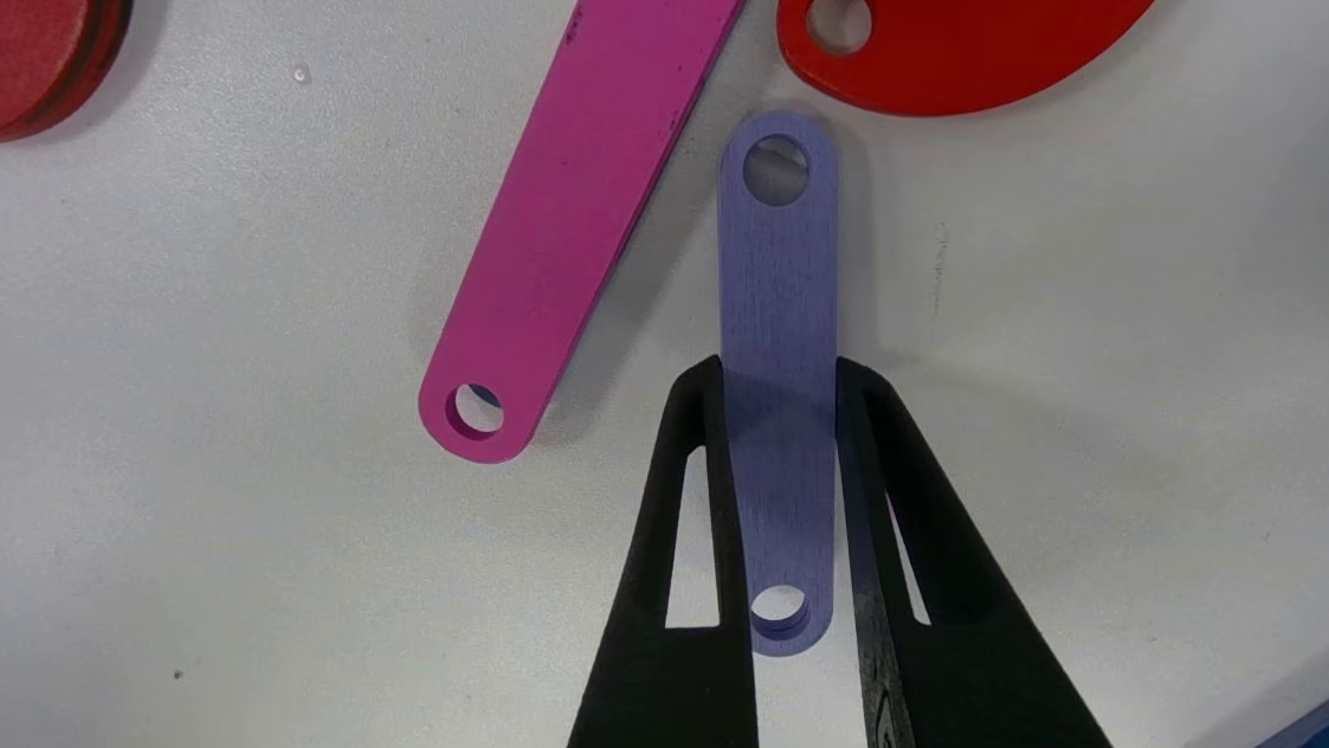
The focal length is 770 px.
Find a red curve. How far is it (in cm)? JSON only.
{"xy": [957, 50], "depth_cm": 10.6}
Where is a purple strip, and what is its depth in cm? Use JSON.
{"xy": [778, 352], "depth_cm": 11.5}
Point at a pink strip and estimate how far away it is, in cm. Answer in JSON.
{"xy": [567, 219], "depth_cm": 11.6}
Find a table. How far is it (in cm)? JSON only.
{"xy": [1160, 352], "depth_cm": 12.5}
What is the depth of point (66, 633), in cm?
16.1
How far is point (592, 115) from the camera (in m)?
0.111
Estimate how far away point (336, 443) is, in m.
0.141
